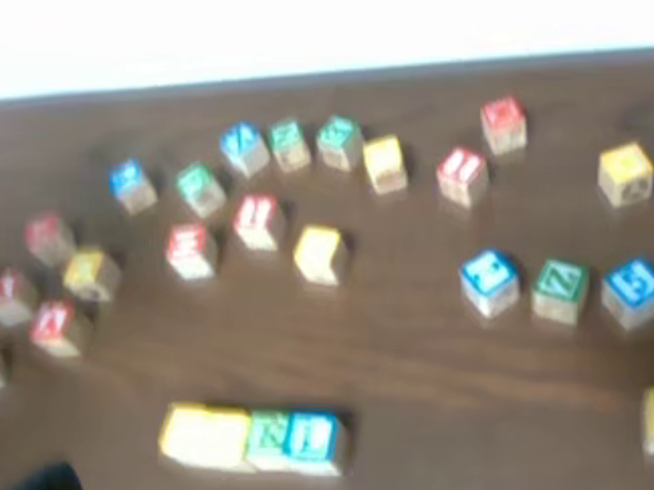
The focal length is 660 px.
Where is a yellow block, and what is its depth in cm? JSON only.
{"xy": [204, 432], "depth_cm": 44.0}
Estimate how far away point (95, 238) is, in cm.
61.4
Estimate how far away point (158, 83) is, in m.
0.738
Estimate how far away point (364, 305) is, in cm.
50.6
